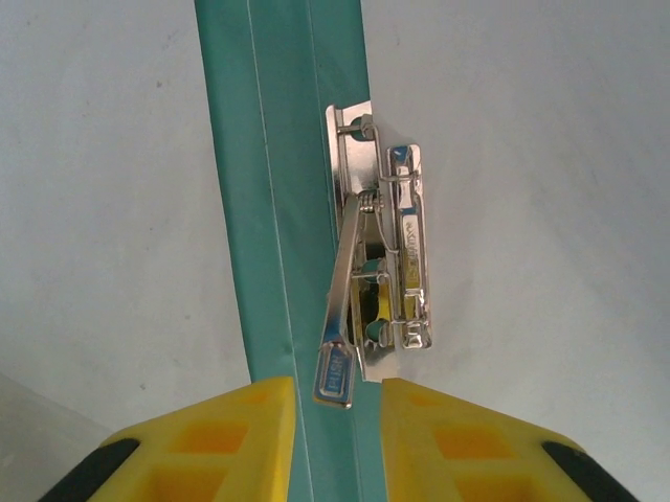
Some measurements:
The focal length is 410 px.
Q: Relative move from jaws to the metal clip near (404, 240) (cm)? Format: JSON Positive means right and down and forward.
A: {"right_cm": 2.1, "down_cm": -1.6, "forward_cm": 5.2}
